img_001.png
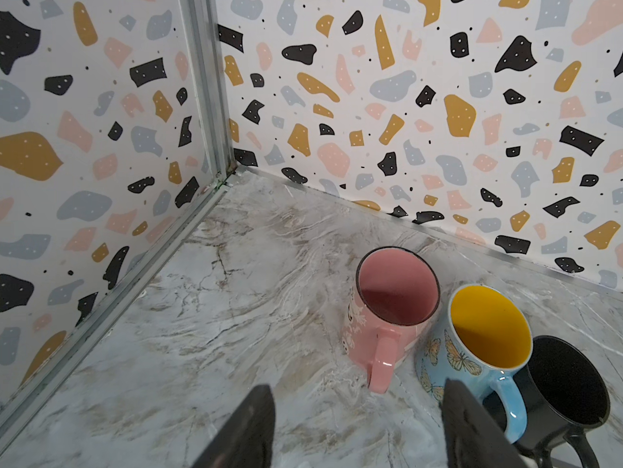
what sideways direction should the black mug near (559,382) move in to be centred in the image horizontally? left
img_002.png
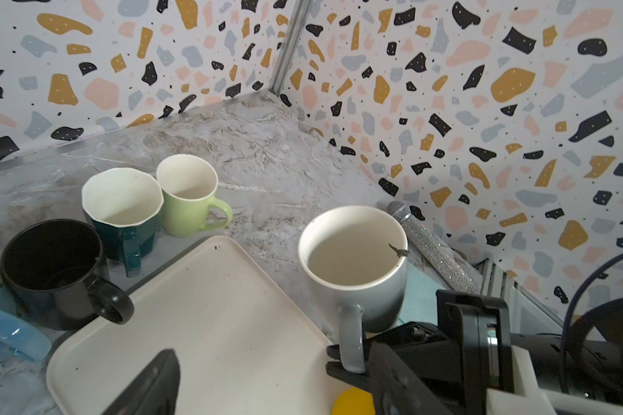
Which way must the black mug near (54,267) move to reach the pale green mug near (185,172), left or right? right
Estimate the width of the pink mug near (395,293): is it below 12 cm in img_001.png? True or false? true
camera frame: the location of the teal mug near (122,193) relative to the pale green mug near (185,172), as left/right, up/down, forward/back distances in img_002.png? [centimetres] left by 6 cm, down by 3 cm, back by 7 cm
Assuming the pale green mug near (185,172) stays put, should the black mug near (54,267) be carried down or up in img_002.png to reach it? up
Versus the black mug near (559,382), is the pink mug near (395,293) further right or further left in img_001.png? left
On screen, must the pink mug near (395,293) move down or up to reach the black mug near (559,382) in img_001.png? down
